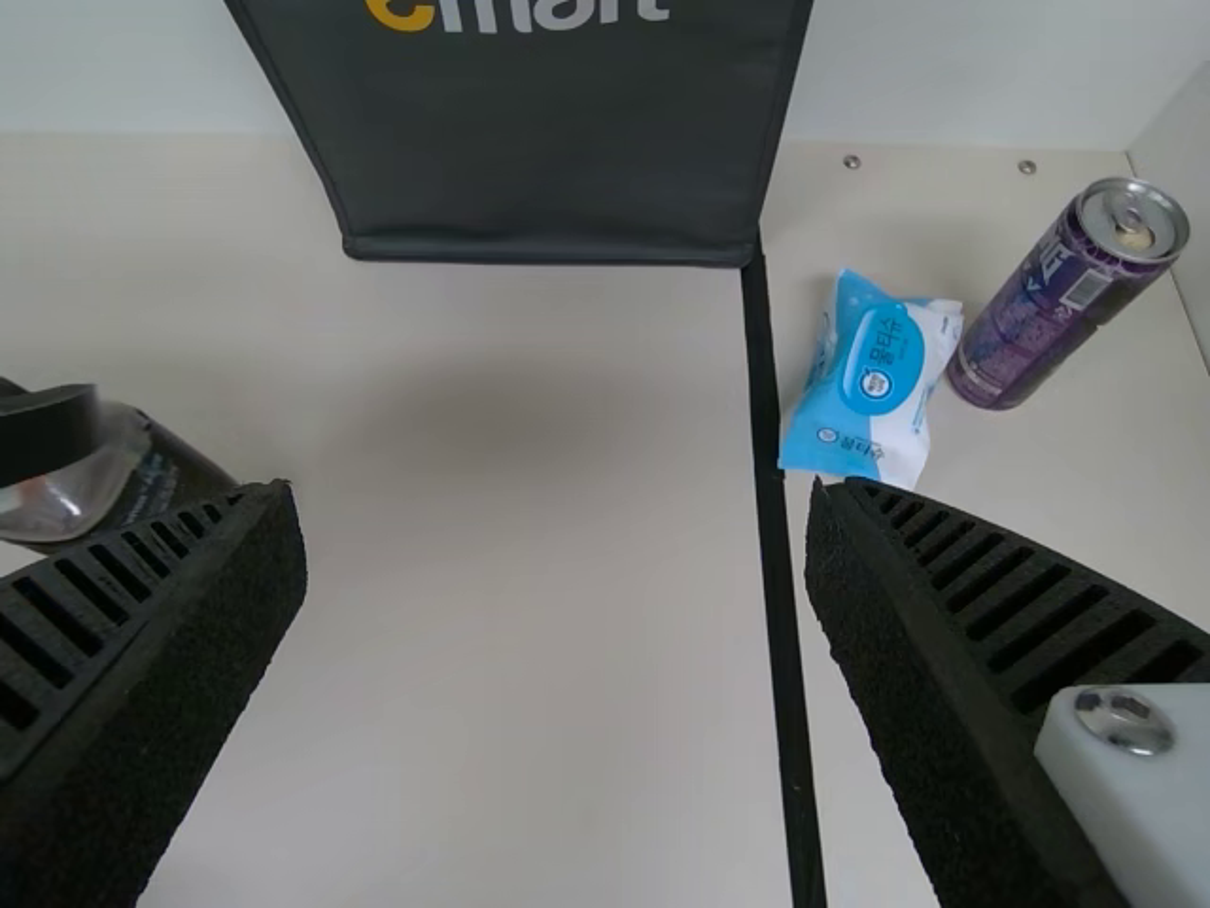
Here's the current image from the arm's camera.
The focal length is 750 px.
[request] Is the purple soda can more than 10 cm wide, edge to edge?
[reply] no
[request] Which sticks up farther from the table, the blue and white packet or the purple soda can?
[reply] the purple soda can
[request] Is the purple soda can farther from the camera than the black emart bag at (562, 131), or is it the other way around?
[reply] the black emart bag
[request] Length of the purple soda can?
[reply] 15.7 cm
